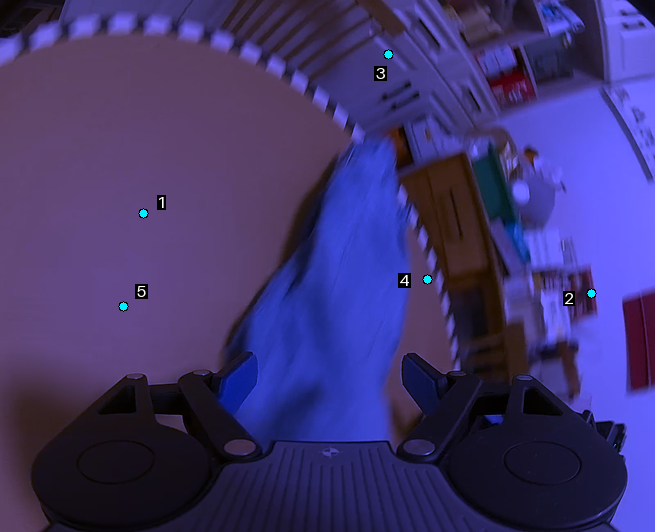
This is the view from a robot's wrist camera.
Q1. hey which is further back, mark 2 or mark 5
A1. mark 2

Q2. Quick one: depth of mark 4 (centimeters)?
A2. 53.9

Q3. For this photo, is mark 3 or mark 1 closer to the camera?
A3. mark 1

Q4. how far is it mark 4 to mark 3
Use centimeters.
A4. 88.8

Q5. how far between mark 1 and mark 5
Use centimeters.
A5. 6.5

